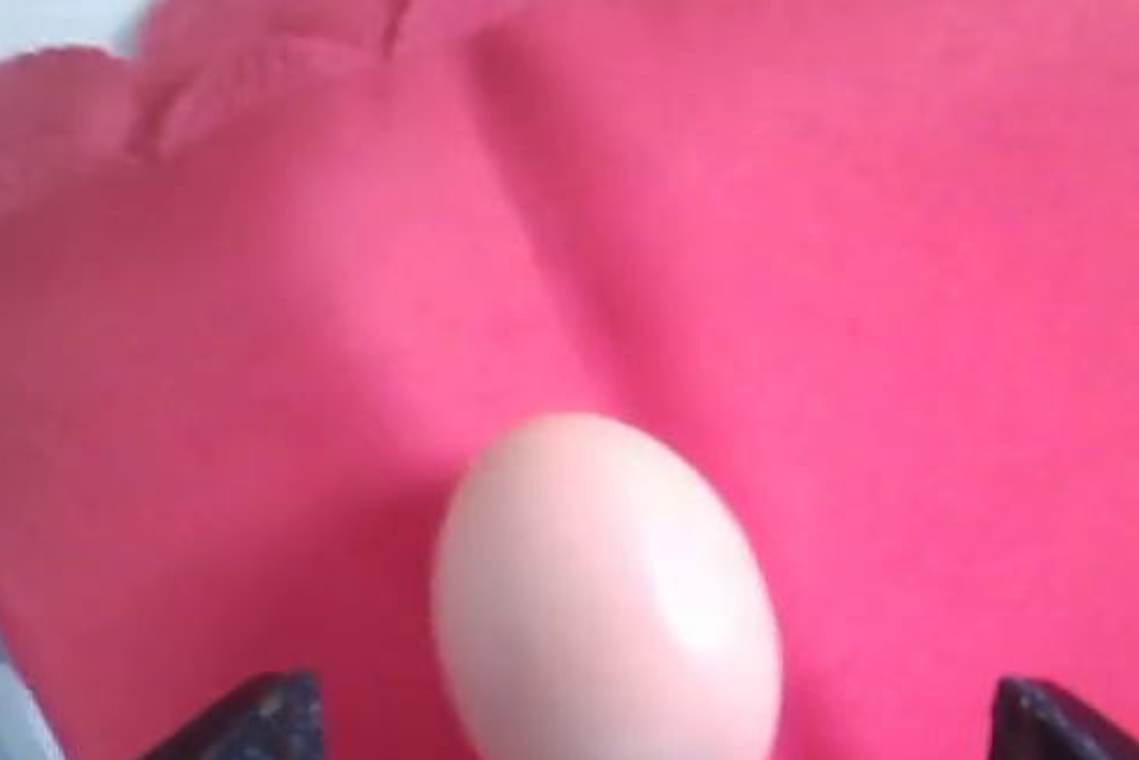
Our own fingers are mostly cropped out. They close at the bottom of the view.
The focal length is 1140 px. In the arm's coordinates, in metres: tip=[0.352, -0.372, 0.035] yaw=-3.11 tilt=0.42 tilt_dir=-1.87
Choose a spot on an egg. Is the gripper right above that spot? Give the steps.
Egg: at (604, 625)
Spot straight below the gripper: (652, 733)
Error right in the image ≈ -0.006 m
Error up in the image ≈ 0.013 m
Image right, in the arm's axes = (cos(yaw), sin(yaw)) = (cos(-3.11), sin(-3.11)) = (-1.000, -0.032)
Image up, in the arm's axes = (-sin(yaw), cos(yaw)) = (0.032, -1.000)
Move = error right × image right + error up × image up = -0.006 × (-1.000, -0.032) + 0.013 × (0.032, -1.000) = (0.006, -0.013) m
Target = tip + move = (0.352, -0.372) + (0.006, -0.013) = (0.358, -0.385) m
Distance to move = √(0.006² + (-0.013)²) = 0.014 m
Lined up (within 0.02 m)? 0.014 < 0.02, so yes
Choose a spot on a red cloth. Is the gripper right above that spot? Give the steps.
Red cloth: at (993, 252)
Spot straight below the gripper: (652, 733)
Error right in the image ≈ 0.060 m
Error up in the image ≈ 0.067 m
Image right, in the arm's axes = (cos(yaw), sin(yaw)) = (cos(-3.11), sin(-3.11)) = (-1.000, -0.032)
Image up, in the arm's axes = (-sin(yaw), cos(yaw)) = (0.032, -1.000)
Move = error right × image right + error up × image up = 0.060 × (-1.000, -0.032) + 0.067 × (0.032, -1.000) = (-0.058, -0.069) m
Target = tip + move = (0.352, -0.372) + (-0.058, -0.069) = (0.294, -0.441) m
Distance to move = √((-0.058)² + (-0.069)²) = 0.090 m
Lined up (within 0.02 m)? 0.090 ≥ 0.02, so no
